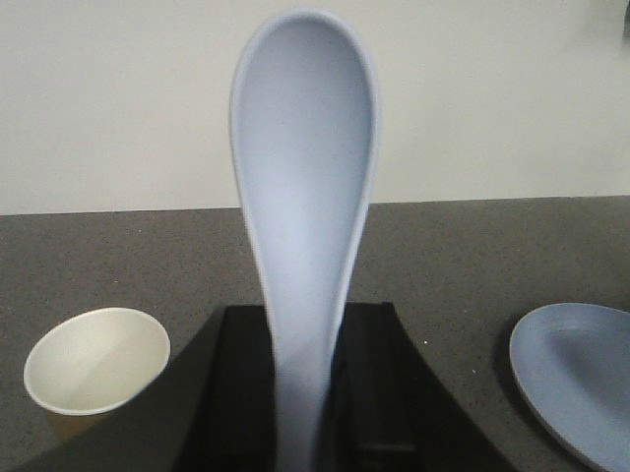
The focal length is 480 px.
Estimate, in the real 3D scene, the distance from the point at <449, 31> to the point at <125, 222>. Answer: Approximately 512 mm.
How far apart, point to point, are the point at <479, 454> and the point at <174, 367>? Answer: Best guess: 50 mm.
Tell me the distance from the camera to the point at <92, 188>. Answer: The depth is 678 mm.
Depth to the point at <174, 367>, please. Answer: The camera is 85 mm from the point at <174, 367>.
